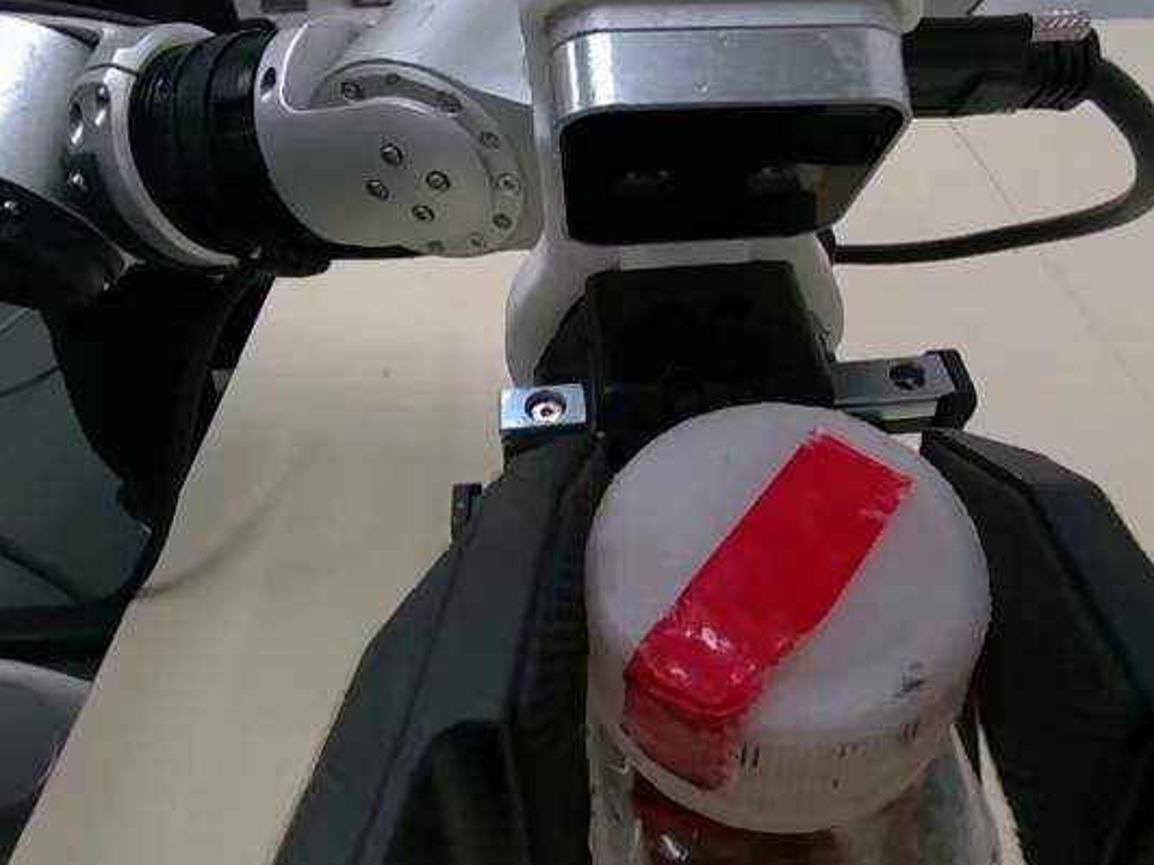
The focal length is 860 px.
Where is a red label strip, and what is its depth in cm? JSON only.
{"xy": [790, 556], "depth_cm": 7.6}
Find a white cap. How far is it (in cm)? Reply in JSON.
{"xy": [849, 723], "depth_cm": 6.9}
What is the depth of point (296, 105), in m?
0.20
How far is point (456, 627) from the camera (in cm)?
6.4
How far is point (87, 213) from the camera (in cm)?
22.0
